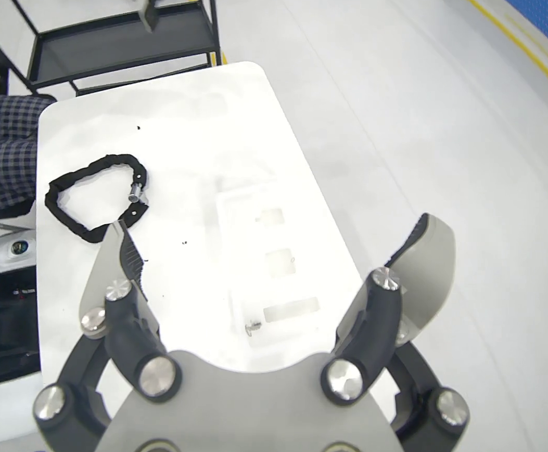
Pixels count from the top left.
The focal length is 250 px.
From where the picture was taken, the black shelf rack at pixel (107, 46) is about 0.924 m away.
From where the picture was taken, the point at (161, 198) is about 0.514 m away.
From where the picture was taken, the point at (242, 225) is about 0.474 m away.
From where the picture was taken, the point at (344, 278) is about 0.465 m away.
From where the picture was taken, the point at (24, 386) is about 0.563 m away.
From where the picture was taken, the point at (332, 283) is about 0.462 m away.
